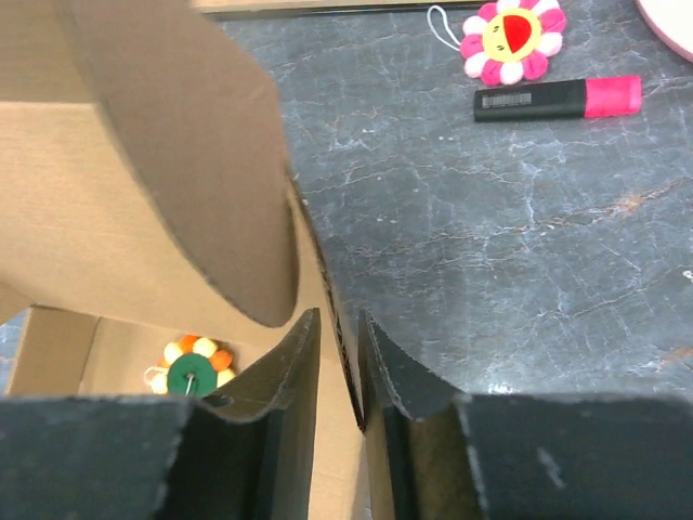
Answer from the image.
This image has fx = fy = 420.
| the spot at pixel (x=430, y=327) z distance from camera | 0.30 metres |
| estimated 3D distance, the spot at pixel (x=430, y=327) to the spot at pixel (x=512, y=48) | 0.21 metres |
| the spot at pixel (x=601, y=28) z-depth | 0.30 metres |
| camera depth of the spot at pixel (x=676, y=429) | 0.03 metres |
